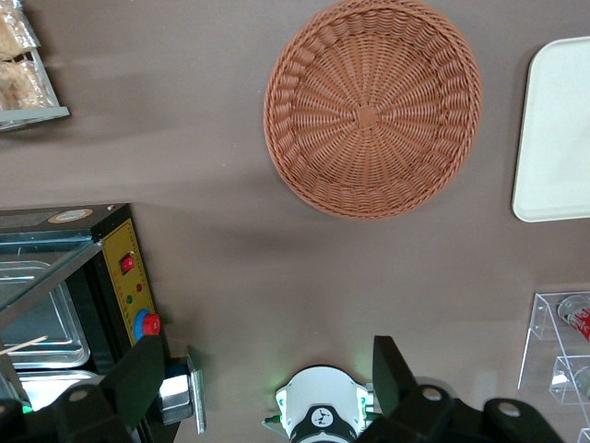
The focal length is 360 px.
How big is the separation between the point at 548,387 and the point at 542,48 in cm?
63.6

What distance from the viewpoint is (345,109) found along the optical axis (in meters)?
0.52

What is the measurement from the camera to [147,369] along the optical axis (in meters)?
0.13

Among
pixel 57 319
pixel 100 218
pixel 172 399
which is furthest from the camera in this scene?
pixel 172 399

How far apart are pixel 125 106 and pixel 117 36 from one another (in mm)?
96

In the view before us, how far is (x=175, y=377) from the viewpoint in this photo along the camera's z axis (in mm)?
663

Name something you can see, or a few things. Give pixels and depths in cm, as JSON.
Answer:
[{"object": "tray", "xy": [558, 138], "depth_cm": 53.7}]

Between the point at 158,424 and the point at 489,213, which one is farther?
the point at 158,424

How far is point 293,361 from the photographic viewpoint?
717mm

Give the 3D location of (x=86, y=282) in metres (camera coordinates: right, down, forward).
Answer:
(-0.300, 0.080, 0.505)

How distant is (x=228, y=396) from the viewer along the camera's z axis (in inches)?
29.89

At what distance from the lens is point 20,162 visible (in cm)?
58.2

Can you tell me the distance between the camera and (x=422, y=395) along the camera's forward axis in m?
0.10

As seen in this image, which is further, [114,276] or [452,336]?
[452,336]

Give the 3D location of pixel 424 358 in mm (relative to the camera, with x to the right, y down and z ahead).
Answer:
(251, 261, 703)

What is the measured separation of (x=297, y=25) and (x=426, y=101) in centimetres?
21.1

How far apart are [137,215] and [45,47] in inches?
10.78

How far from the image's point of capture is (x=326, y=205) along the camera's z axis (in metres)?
0.54
